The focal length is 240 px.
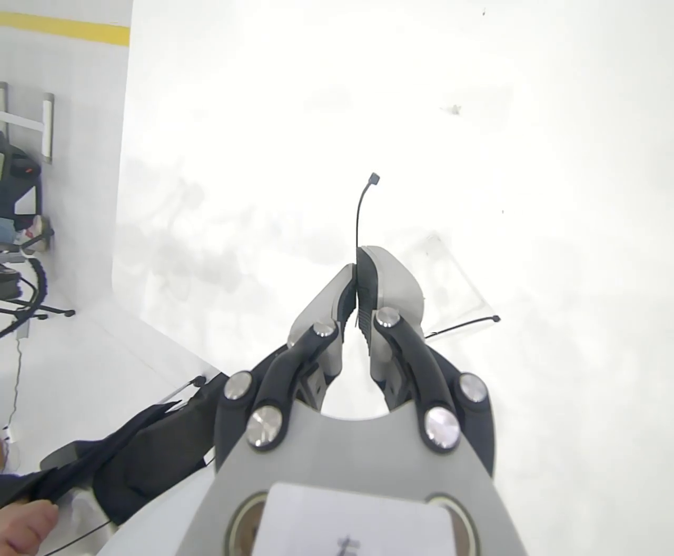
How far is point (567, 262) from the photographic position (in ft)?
0.678

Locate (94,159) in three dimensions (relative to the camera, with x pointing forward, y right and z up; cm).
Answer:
(163.7, -183.7, 70.1)

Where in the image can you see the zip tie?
[358, 216]

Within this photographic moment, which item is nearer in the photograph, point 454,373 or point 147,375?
point 454,373

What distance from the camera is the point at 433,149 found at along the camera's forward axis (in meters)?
0.237

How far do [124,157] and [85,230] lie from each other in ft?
6.945

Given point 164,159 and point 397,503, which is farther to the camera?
point 164,159

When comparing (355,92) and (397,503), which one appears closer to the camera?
(397,503)

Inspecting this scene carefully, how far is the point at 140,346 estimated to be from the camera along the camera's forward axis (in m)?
1.628

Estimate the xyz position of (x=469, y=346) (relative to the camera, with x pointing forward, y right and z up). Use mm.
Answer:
(238, 115, -88)

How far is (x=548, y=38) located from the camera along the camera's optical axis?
0.650 ft

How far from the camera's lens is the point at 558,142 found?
0.664 ft

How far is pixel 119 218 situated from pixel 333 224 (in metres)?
0.423

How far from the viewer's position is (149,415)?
2.608ft

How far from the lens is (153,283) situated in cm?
40.4

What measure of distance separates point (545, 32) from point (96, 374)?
2.957m

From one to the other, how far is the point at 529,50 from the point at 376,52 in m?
0.143

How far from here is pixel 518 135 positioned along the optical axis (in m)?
0.212
